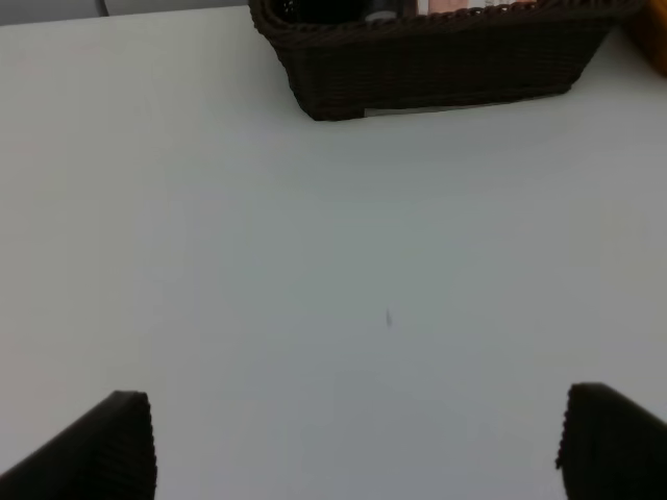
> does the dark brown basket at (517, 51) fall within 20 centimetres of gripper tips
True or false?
false
